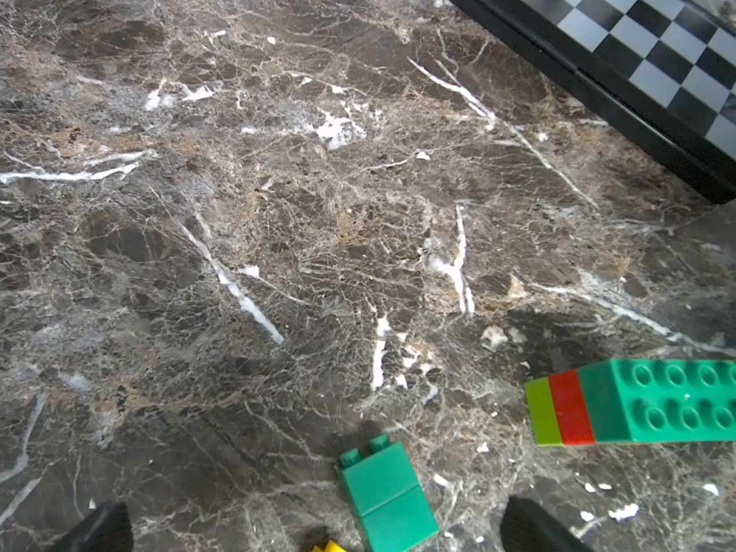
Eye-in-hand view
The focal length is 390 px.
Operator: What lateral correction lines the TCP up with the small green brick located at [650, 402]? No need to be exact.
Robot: Right: 14 cm
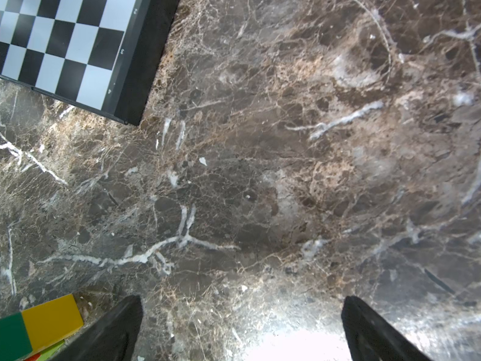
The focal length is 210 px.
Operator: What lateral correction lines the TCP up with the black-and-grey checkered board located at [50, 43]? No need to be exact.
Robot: Left: 19 cm
